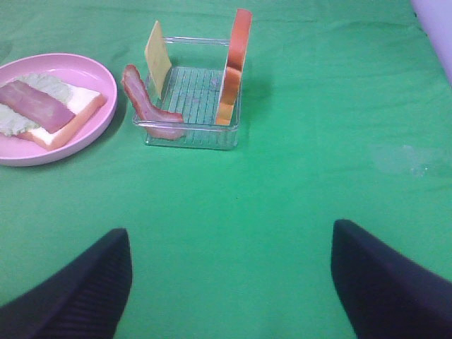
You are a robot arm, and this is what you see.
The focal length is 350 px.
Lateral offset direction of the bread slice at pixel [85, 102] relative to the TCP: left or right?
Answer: left
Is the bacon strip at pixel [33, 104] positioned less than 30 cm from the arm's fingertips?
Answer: no
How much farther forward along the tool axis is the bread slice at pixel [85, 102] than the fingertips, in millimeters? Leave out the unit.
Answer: 382
